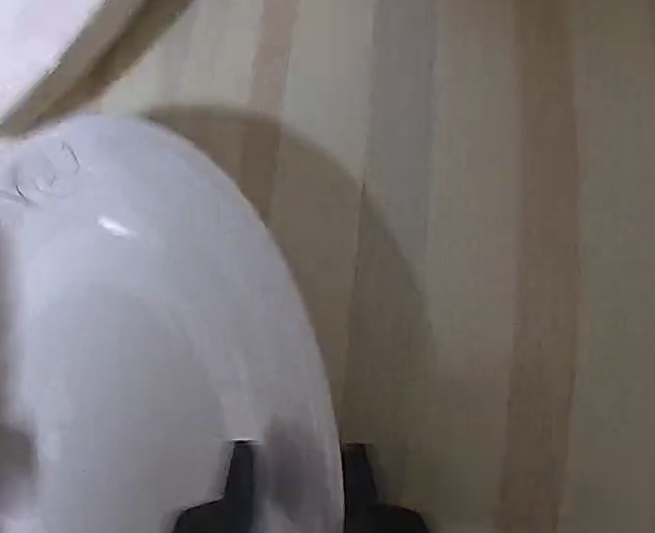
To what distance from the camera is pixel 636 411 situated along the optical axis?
0.320 ft

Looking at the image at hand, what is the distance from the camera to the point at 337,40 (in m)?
0.149

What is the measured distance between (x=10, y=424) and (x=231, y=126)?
0.125 m

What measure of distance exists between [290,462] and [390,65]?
0.096 meters

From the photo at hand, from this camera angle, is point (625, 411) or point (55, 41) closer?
point (625, 411)

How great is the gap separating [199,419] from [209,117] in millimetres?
85

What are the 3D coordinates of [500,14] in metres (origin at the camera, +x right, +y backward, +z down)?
(0.043, -0.129, -0.062)

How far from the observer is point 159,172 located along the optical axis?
147 mm

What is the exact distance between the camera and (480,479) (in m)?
0.108

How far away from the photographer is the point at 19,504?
165 millimetres

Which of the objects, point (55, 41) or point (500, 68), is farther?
point (55, 41)

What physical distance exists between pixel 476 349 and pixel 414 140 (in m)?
0.050

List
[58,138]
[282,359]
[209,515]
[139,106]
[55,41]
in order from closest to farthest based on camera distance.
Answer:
[209,515] → [282,359] → [58,138] → [139,106] → [55,41]

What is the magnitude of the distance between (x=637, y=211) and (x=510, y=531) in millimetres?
68

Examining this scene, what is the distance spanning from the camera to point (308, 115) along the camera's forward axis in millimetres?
148

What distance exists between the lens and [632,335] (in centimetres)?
10.1

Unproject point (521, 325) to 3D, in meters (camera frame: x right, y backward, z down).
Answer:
(0.039, -0.112, 0.011)

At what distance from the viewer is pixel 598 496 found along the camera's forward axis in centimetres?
9.7

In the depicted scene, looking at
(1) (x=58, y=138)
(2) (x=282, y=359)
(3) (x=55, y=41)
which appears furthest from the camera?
(3) (x=55, y=41)

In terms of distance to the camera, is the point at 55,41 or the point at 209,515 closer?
the point at 209,515

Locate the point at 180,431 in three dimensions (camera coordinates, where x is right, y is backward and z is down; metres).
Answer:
(-0.037, -0.141, 0.042)

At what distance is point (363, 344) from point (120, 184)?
3.32 inches

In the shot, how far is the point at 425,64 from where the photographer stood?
0.135 m
